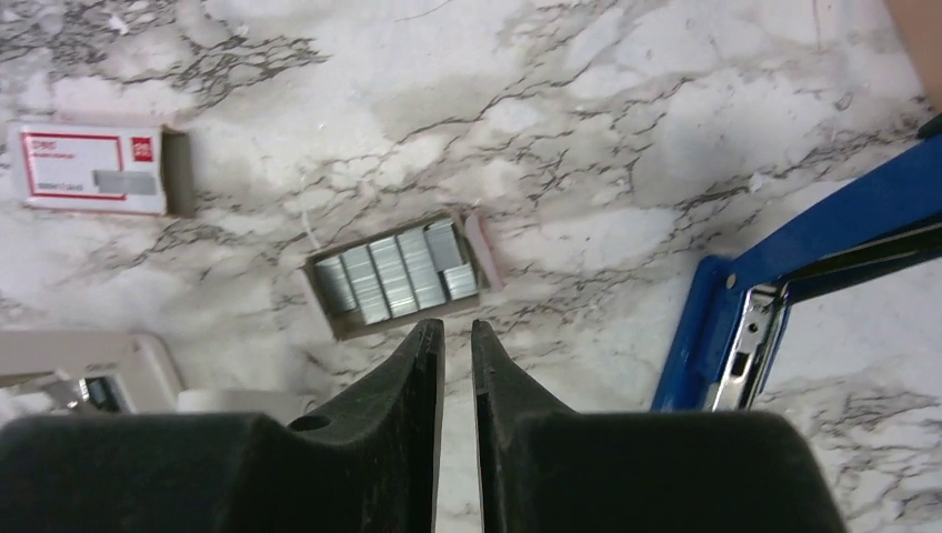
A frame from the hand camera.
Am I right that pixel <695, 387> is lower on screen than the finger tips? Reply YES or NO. YES.
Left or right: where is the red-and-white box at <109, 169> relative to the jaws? Hmm, left.
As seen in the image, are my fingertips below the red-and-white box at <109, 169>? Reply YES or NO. YES.
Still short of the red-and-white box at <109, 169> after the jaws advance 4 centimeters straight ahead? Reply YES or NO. YES
